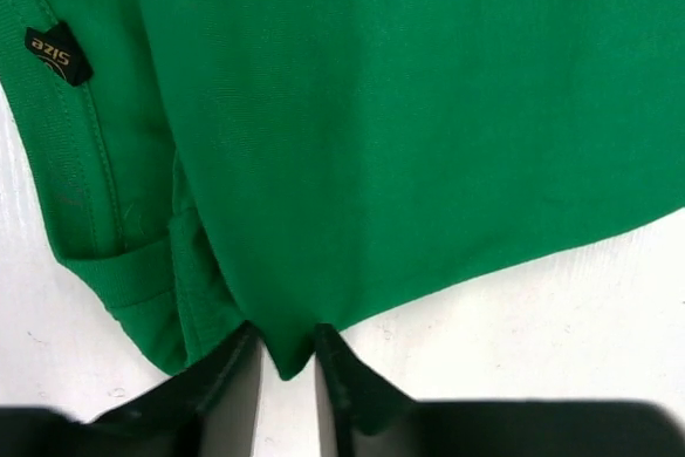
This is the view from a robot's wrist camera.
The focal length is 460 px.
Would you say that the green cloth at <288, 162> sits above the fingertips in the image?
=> Yes
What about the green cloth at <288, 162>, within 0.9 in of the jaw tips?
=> No
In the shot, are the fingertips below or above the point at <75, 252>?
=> Below
